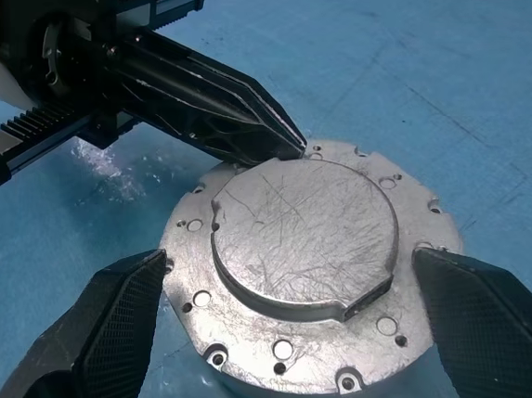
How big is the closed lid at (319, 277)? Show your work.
Actual span ≈ 9.1 cm
Edges: (213, 168), (405, 366)
Span in the image = √((405 - 213)² + (366 - 168)²) = 276 px
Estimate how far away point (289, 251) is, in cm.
10.7
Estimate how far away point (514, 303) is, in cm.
6.8
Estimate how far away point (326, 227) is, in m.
0.110
